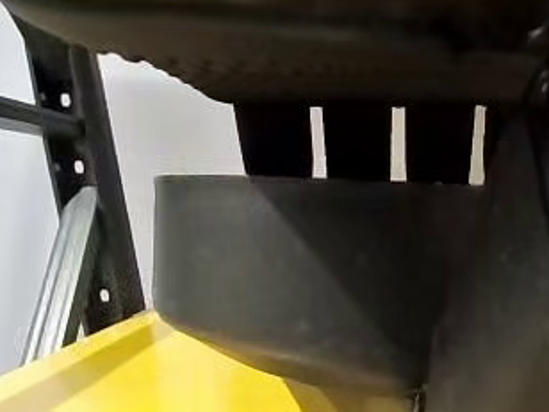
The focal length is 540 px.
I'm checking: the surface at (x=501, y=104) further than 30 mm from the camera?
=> yes
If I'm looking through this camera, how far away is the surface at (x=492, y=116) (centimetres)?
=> 6.9
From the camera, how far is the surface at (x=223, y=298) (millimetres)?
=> 98
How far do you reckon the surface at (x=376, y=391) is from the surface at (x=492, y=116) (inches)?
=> 2.0
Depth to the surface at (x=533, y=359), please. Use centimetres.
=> 5.9
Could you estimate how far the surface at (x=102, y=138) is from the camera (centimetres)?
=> 61.1
